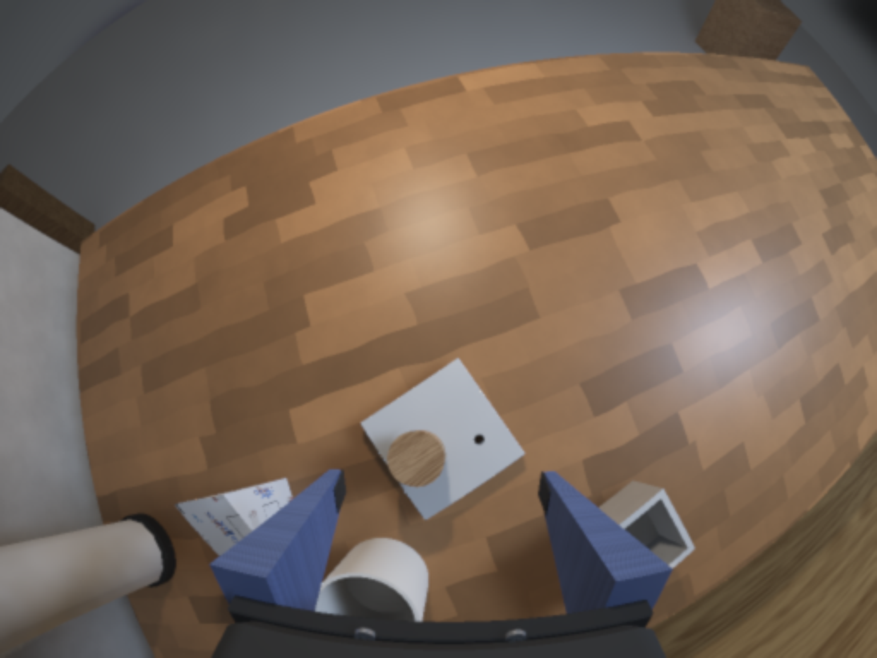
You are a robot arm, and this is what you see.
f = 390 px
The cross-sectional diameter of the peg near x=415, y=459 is 4 cm.
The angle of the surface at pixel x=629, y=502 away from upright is 1 deg.
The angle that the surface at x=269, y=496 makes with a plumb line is 0 deg.
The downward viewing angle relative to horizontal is 76 deg.
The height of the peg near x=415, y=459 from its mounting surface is 4 cm.
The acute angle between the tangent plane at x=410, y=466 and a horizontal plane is 0 deg.
